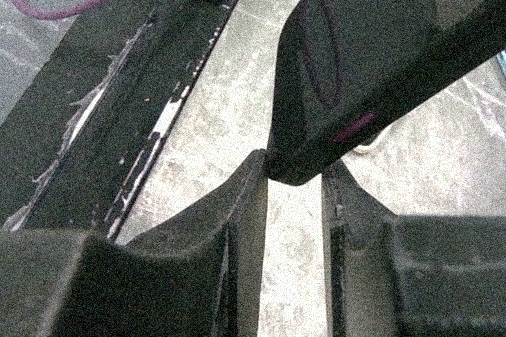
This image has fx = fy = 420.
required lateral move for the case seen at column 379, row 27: Right.
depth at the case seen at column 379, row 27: 0.101 meters.
